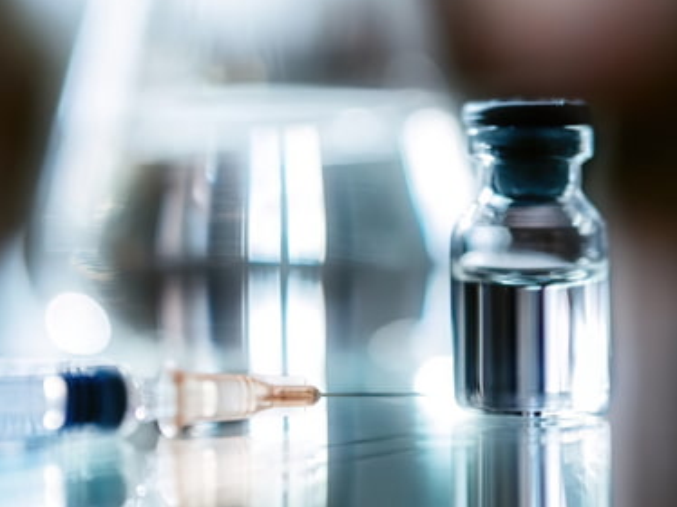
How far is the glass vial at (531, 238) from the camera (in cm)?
20.9
